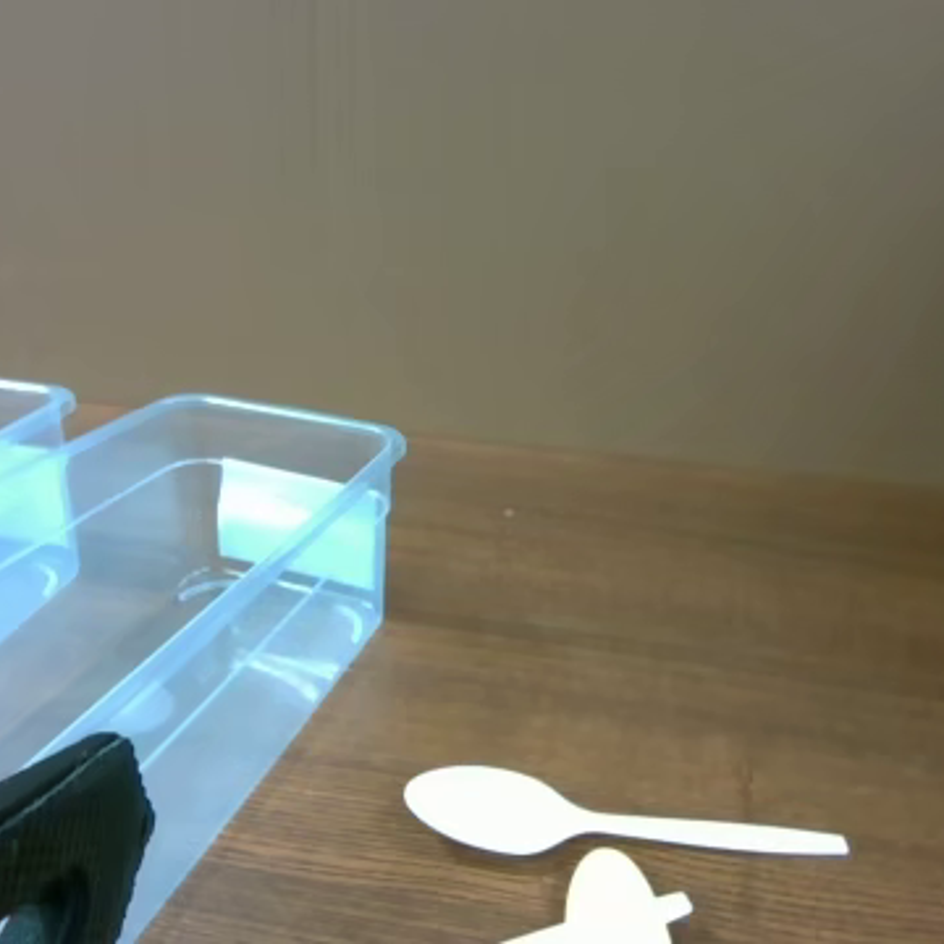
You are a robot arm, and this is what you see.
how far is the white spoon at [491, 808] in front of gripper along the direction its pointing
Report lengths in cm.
15.9 centimeters or so.
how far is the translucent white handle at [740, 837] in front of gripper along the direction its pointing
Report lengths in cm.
16.4 centimeters or so.
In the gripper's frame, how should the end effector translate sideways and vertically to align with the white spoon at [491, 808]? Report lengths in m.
The alignment correction needed for the white spoon at [491, 808] in the end effector's frame is 0.025 meters to the left and 0.171 meters down.
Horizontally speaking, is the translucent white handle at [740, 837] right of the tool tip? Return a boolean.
True
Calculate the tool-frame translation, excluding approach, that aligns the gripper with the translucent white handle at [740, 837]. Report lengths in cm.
Go 6.9 centimeters to the right and 19.0 centimeters down.
